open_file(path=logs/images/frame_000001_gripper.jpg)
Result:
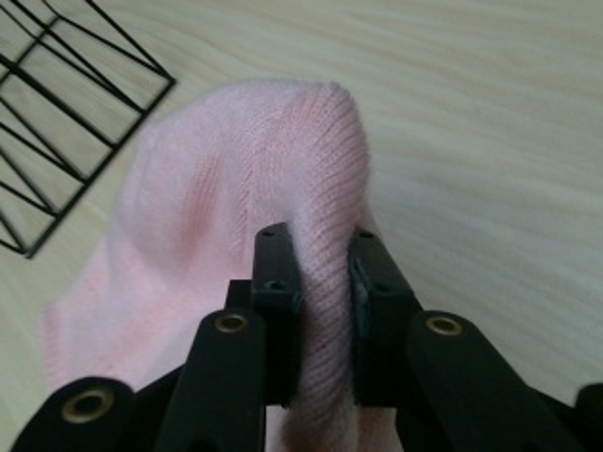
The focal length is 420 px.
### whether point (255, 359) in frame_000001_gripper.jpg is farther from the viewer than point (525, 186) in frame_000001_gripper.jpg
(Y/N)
N.

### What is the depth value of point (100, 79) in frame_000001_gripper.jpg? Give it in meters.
0.317

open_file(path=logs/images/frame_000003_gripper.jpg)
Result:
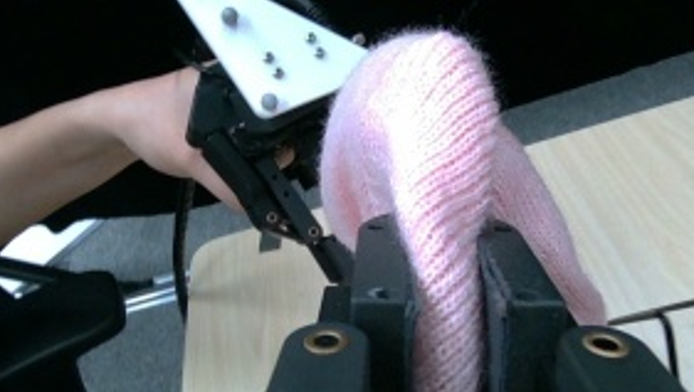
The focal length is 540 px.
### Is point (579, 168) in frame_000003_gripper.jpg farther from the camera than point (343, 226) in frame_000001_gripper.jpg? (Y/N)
Y.

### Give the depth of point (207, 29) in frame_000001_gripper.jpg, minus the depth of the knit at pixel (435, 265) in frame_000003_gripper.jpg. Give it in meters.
0.216

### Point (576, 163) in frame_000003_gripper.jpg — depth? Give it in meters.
0.500

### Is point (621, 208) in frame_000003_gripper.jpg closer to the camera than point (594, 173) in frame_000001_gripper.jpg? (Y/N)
N.

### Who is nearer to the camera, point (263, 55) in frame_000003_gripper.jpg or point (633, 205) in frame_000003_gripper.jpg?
point (263, 55) in frame_000003_gripper.jpg

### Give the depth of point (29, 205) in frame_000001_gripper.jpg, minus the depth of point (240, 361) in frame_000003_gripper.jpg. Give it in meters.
-0.152

